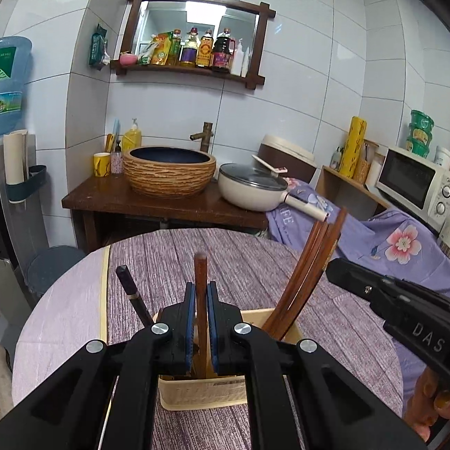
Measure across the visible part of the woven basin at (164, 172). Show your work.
Physical size ≈ 34.1 cm
Edges: (124, 172), (214, 172)
Size in pixels = 214 - 124 = 90 px
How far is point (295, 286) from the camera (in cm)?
19.6
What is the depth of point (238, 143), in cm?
105.3
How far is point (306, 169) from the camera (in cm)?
89.4
